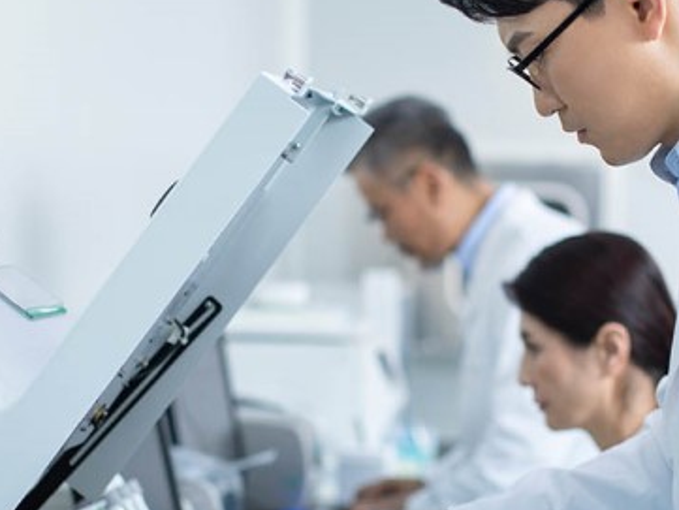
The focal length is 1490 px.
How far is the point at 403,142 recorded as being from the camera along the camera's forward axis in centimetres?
362

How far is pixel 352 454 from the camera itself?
384cm

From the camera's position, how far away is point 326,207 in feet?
18.4

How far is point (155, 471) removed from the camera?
246 cm

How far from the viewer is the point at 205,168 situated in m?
1.32

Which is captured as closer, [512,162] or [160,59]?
[160,59]

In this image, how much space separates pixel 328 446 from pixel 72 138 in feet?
4.75

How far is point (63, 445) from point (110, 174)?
1.63m

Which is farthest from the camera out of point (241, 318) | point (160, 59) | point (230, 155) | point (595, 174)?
point (595, 174)

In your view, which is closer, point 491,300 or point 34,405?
point 34,405

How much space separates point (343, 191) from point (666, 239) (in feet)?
4.00

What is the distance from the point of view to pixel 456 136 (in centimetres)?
365

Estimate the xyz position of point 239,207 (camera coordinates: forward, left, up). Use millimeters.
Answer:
(1325, 88, 42)

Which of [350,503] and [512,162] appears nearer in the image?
[350,503]

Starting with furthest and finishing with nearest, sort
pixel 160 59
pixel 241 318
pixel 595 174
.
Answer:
pixel 595 174
pixel 241 318
pixel 160 59

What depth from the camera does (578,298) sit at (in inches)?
97.7

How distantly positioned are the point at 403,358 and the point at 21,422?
13.4 ft

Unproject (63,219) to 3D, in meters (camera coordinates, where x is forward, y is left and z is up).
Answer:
(2.66, 0.49, 0.06)

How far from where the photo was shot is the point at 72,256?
2.73 m

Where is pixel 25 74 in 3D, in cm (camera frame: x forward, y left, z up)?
(239, 50, 29)

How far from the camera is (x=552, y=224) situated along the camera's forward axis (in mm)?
3606

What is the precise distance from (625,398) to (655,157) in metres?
0.89

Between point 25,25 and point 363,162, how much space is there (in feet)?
4.61
